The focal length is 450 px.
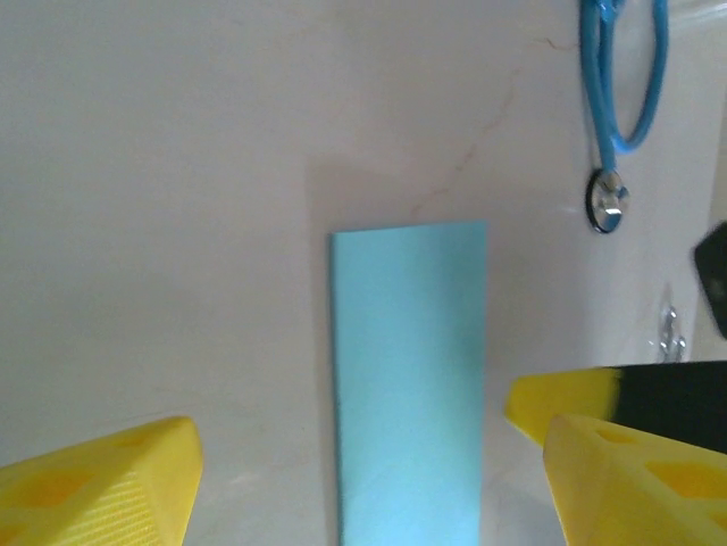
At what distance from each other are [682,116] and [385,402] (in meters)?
0.44

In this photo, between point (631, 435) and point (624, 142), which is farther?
point (624, 142)

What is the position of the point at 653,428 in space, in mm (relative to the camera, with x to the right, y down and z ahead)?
(82, 44, 124)

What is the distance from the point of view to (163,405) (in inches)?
4.81

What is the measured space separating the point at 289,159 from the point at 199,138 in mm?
29

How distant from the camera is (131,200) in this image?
0.11 metres

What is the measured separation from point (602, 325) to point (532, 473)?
0.13 metres

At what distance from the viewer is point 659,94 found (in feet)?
1.16

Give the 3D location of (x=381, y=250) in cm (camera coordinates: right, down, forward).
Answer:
(0.7, -0.8, 17.2)

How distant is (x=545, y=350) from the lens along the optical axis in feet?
0.92

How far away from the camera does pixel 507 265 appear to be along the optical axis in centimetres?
23.8

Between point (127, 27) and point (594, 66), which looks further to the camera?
point (594, 66)

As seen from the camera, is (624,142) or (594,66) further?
(624,142)

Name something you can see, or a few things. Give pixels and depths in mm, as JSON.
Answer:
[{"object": "paper", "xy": [409, 375], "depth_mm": 192}]

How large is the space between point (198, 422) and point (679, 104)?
499 mm

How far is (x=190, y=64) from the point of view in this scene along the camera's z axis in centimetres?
11.8

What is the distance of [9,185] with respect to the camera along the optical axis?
0.10m

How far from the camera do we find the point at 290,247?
0.475 feet
